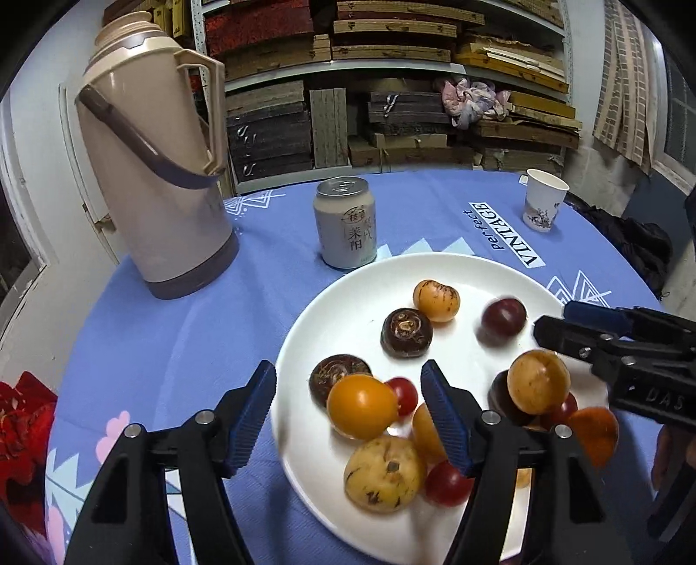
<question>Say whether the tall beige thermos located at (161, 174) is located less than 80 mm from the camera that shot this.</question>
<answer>no</answer>
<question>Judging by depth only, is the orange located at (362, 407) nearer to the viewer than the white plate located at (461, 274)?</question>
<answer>yes</answer>
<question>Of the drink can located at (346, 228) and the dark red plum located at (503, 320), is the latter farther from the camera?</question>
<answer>no</answer>
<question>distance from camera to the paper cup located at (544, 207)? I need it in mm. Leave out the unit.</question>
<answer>304</answer>
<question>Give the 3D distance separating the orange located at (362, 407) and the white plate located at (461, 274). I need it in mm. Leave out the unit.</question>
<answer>173</answer>
